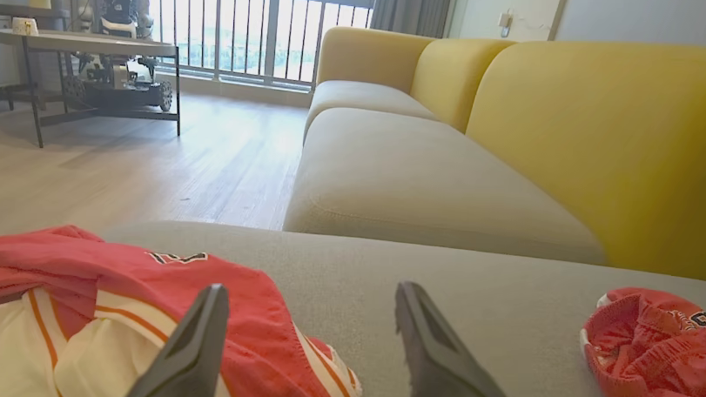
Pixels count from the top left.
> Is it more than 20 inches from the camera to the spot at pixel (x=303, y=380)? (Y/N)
N
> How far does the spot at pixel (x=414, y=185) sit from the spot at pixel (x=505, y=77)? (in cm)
71.9 centimetres or so.
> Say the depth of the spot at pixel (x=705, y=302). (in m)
I'd say 0.508 metres.
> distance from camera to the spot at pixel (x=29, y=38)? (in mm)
The spot at pixel (x=29, y=38) sits about 1556 millimetres away.
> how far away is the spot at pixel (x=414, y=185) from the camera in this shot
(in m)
Maybe 0.853 metres.
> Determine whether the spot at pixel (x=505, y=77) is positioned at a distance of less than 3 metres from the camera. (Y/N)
Y
